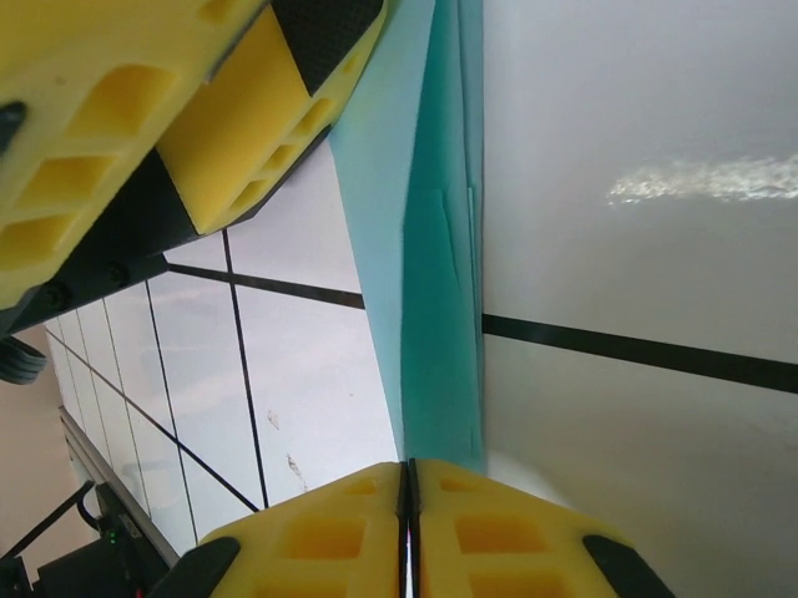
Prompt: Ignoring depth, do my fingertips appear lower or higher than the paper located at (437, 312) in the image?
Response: lower

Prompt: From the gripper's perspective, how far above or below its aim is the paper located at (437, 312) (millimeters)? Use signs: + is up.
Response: 26

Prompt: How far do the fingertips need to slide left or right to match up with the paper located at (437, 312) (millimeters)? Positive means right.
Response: 6

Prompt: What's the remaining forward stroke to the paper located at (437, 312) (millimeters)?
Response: 22

